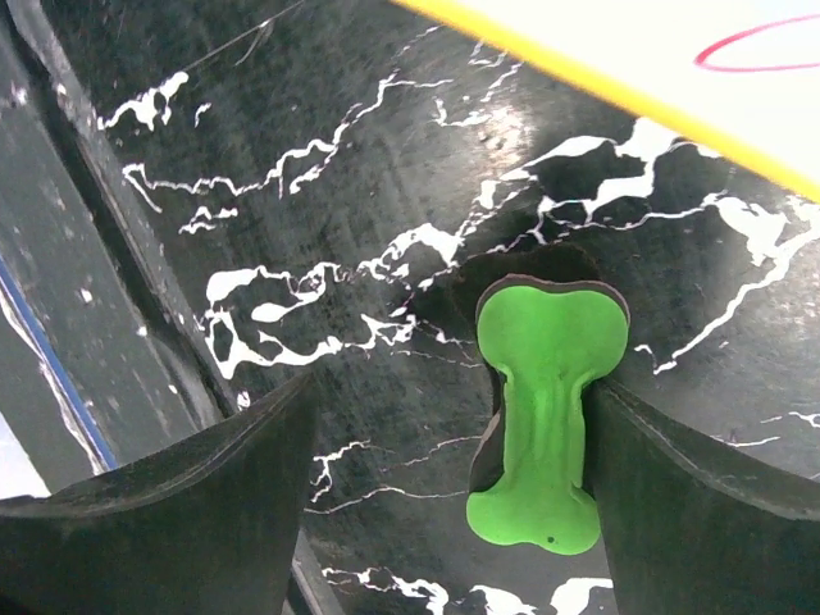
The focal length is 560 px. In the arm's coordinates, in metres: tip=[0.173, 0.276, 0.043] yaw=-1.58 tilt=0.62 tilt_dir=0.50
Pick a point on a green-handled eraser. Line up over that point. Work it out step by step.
Green-handled eraser: pixel (554, 326)
Going straight down, the gripper lands at: (463, 338)
Offset right in the picture ~ 0.033 m
Offset up in the picture ~ 0.020 m
Picture right, in the arm's axes = (cos(yaw), sin(yaw)) = (cos(-1.58), sin(-1.58)) = (-0.009, -1.000)
Picture up, in the arm's axes = (-sin(yaw), cos(yaw)) = (1.000, -0.009)
Move = offset right * picture right + offset up * picture up = 0.033 * (-0.009, -1.000) + 0.020 * (1.000, -0.009) = (0.020, -0.033) m
New position = tip + move = (0.173, 0.276) + (0.020, -0.033) = (0.193, 0.243) m
Length of the move = sqrt(0.020**2 + (-0.033)**2) = 0.039 m
Lined up before the move (within 0.02 m)? 0.039 >= 0.02, so no
